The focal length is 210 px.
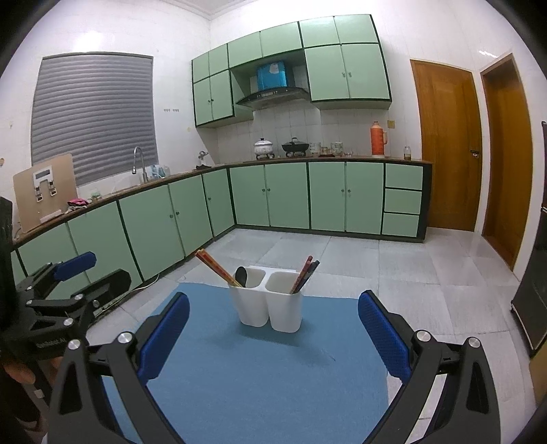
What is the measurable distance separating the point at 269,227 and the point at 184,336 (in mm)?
2031

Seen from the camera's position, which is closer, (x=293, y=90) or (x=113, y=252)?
(x=113, y=252)

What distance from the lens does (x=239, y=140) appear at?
2.736m

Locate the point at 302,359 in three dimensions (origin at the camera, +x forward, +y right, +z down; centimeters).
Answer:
(35.1, 5.5, 24.4)

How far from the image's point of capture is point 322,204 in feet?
6.693

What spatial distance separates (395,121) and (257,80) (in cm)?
166.4

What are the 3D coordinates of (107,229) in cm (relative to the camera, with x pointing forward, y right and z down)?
(113.6, -116.9, -2.6)

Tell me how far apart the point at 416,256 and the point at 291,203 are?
135.4 cm

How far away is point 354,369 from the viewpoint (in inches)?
12.11

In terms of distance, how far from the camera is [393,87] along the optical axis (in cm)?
166.6

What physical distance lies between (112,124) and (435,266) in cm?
319.9

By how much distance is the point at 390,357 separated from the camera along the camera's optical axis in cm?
7.6

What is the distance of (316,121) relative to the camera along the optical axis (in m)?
2.226

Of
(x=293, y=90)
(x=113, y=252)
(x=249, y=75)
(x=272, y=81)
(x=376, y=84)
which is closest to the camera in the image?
(x=113, y=252)

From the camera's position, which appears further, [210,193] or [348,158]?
[210,193]

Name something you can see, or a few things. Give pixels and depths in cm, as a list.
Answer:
- mat (260, 369): 33.6 cm

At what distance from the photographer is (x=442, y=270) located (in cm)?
126.8

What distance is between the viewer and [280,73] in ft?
6.144
